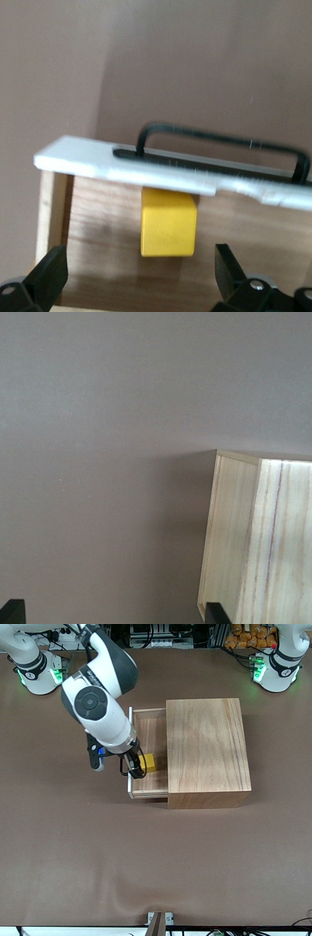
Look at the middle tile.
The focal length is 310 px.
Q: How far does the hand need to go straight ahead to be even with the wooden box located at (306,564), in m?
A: 0.270
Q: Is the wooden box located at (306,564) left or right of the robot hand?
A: right
